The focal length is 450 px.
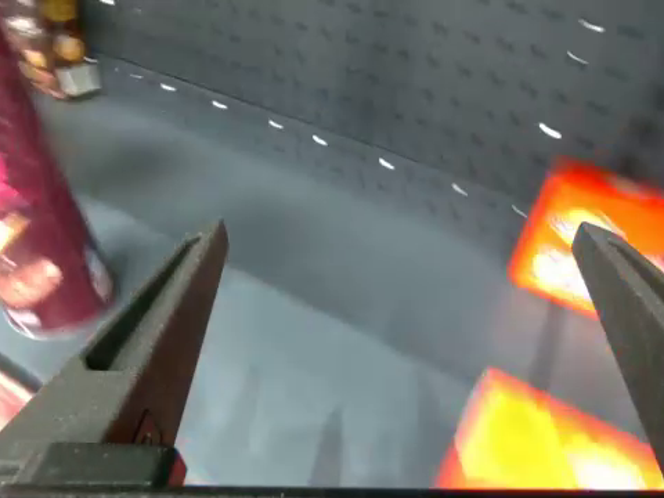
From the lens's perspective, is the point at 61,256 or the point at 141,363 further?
the point at 61,256

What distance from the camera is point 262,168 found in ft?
1.636

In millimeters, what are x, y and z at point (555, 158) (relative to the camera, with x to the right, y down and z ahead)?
(202, -82, 394)

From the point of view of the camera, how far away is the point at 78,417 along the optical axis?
0.071 metres

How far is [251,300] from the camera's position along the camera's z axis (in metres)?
0.365

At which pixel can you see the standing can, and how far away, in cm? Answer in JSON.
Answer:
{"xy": [14, 208], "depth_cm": 27.4}

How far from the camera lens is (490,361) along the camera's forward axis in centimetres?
32.8

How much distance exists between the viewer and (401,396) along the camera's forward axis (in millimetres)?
304

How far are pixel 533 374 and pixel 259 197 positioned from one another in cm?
30.1

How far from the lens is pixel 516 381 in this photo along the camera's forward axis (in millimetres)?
317

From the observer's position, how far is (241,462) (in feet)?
0.876

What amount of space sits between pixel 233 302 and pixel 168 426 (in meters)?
0.278

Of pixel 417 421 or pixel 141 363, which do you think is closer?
pixel 141 363

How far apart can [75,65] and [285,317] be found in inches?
17.08

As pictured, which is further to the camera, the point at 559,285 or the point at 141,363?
the point at 559,285

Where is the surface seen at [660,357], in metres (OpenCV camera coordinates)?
(0.063, 0.021, 0.082)

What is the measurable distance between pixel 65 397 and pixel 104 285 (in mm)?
289

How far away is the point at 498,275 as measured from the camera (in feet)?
1.288
